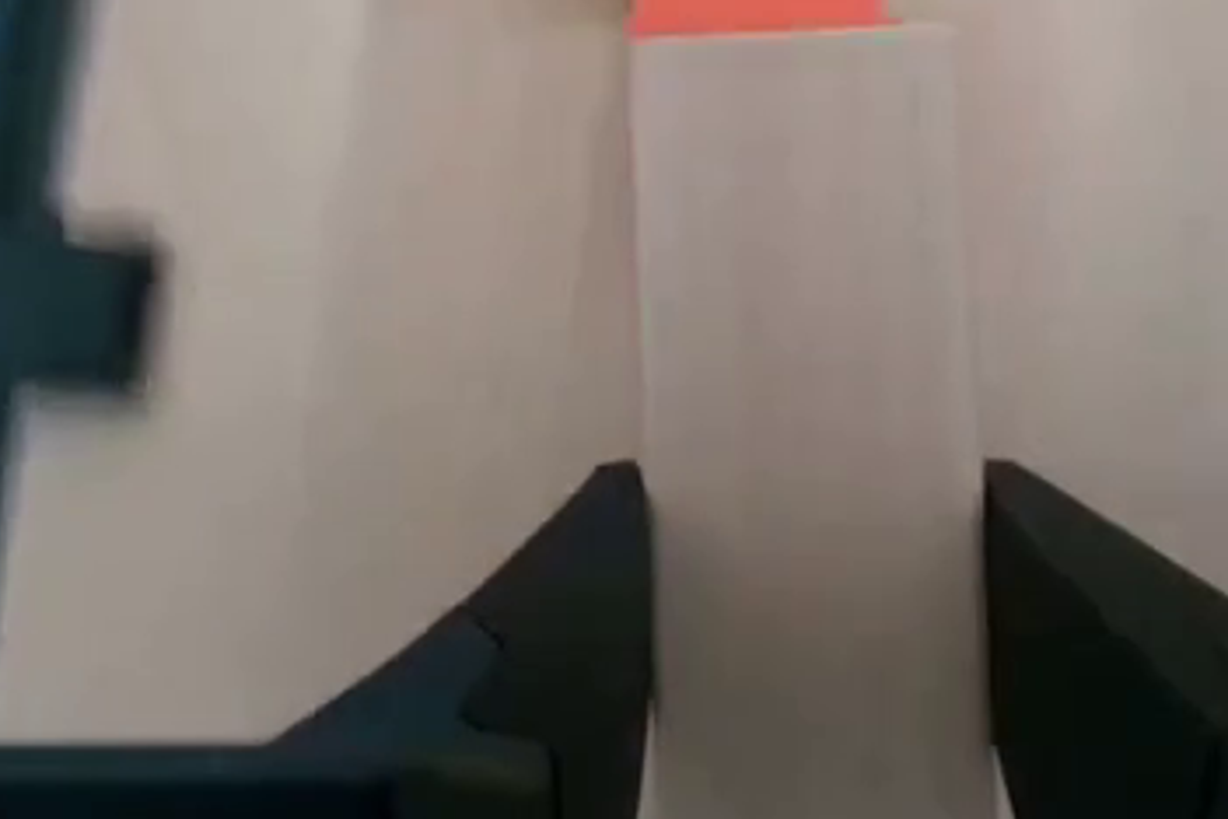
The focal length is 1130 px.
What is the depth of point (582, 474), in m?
0.152
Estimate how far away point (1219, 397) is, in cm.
14.0
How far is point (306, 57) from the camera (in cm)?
17.0
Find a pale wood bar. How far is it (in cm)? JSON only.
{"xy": [806, 383], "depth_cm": 9.9}
